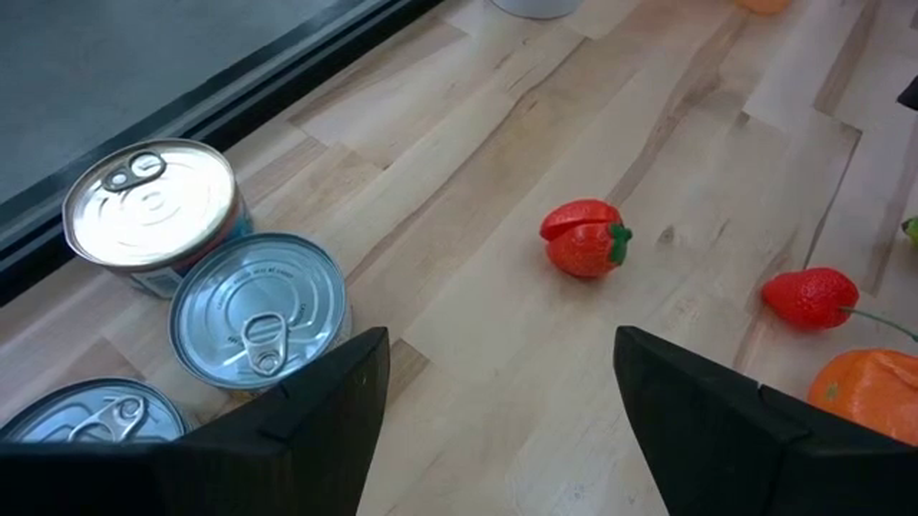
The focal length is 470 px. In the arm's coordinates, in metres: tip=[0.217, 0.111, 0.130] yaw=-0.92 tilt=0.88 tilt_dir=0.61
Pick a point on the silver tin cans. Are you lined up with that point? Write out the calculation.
Silver tin cans: at (258, 304)
Going straight down, the gripper lands at: (470, 446)
Error right in the picture ≈ -0.108 m
Error up in the picture ≈ 0.061 m
Picture right, in the arm's axes = (cos(yaw), sin(yaw)) = (cos(-0.92), sin(-0.92)) = (0.606, -0.796)
Picture up, in the arm's axes = (-sin(yaw), cos(yaw)) = (0.796, 0.606)
Move = error right × picture right + error up × picture up = -0.108 × (0.606, -0.796) + 0.061 × (0.796, 0.606) = (-0.017, 0.123) m
Target = tip + move = (0.217, 0.111) + (-0.017, 0.123) = (0.200, 0.234) m
Distance to move = √((-0.017)² + 0.123²) = 0.124 m
Lined up (within 0.02 m)? 0.124 ≥ 0.02, so no
